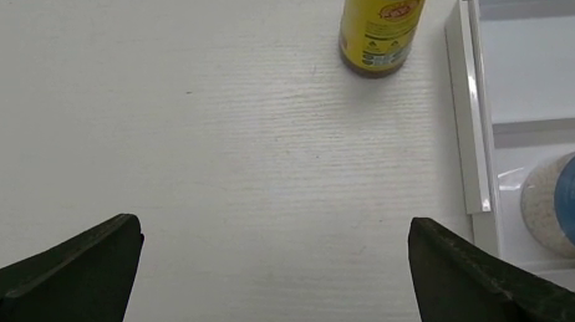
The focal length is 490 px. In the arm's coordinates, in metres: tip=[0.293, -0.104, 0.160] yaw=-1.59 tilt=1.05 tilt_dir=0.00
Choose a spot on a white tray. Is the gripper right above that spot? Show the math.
White tray: pixel (574, 55)
Going straight down, the gripper lands at: (291, 241)
Offset right in the picture ≈ 0.170 m
Offset up in the picture ≈ 0.109 m
Picture right, in the arm's axes = (cos(yaw), sin(yaw)) = (cos(-1.59), sin(-1.59)) = (-0.019, -1.000)
Picture up, in the arm's axes = (-sin(yaw), cos(yaw)) = (1.000, -0.019)
Move = offset right × picture right + offset up × picture up = 0.170 × (-0.019, -1.000) + 0.109 × (1.000, -0.019) = (0.106, -0.172) m
Goal = tip + move = (0.293, -0.104) + (0.106, -0.172) = (0.399, -0.276) m
Distance to move = √(0.106² + (-0.172)²) = 0.202 m
Lined up (within 0.02 m)? 0.202 ≥ 0.02, so no
